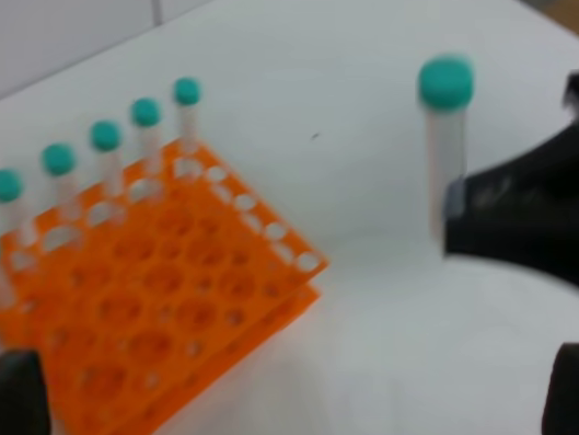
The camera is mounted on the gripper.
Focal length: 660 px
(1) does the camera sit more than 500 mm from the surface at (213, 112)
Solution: yep
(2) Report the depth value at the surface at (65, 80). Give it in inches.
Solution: 26.3 in
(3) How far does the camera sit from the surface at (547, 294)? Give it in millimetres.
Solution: 524 mm
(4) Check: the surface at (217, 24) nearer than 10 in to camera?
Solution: nope
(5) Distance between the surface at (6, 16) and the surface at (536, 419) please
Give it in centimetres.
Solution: 53.8 cm
